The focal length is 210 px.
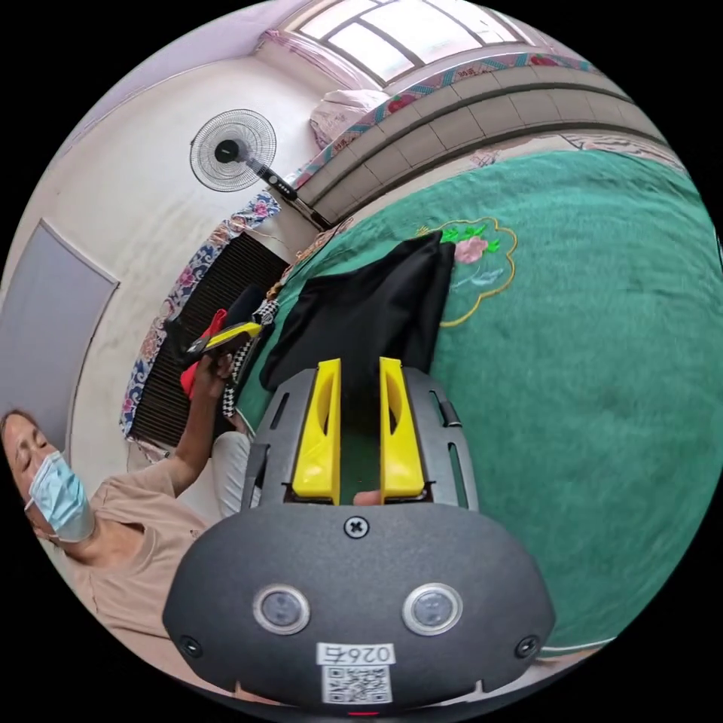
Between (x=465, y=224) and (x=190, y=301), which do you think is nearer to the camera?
(x=465, y=224)

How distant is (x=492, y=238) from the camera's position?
13.37 inches

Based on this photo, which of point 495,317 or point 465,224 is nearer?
point 495,317

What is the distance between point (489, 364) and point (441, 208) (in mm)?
524

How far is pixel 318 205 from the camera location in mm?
1881

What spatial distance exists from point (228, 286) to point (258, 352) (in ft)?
2.821

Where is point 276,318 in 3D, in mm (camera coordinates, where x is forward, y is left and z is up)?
(1183, 492, 289)

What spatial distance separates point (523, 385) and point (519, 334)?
76 mm

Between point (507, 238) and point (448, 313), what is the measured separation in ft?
0.678

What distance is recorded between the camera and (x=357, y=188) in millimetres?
1578

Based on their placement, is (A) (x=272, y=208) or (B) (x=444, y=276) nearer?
(B) (x=444, y=276)

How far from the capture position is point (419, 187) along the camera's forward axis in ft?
2.423

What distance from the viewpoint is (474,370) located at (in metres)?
0.280

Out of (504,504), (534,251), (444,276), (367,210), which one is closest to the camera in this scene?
(504,504)

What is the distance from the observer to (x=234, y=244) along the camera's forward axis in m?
1.446

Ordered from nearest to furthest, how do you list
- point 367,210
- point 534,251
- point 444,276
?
point 534,251
point 444,276
point 367,210

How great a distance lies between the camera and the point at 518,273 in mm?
275

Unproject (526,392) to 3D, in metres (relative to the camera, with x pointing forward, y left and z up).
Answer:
(0.214, -0.205, -0.031)

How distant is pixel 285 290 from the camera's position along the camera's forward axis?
1.361 meters

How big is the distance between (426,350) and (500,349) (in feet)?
0.385

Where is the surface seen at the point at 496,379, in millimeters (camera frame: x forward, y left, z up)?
(250, -183, -16)

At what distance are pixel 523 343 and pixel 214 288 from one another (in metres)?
1.896

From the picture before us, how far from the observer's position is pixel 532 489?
6.34 inches
